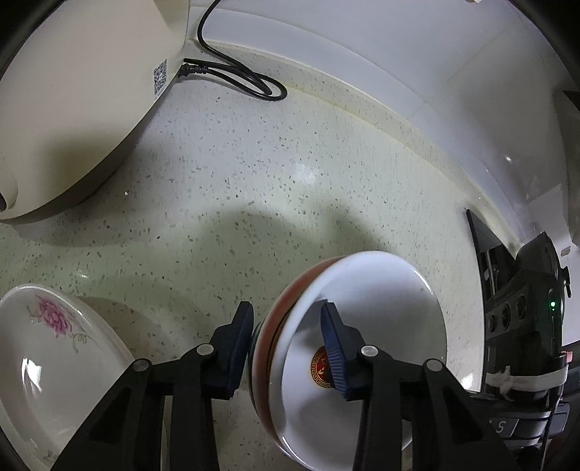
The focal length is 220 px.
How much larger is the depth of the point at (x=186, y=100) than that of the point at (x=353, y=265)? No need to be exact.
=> approx. 0.10 meters
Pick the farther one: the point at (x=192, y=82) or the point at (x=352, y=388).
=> the point at (x=192, y=82)
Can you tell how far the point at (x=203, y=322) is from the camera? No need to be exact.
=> approx. 0.13 meters
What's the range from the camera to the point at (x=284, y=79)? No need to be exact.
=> approx. 0.26 meters
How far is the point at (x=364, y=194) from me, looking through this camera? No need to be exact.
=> approx. 0.24 meters
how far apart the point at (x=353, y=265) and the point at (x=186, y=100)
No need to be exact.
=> approx. 0.25 meters
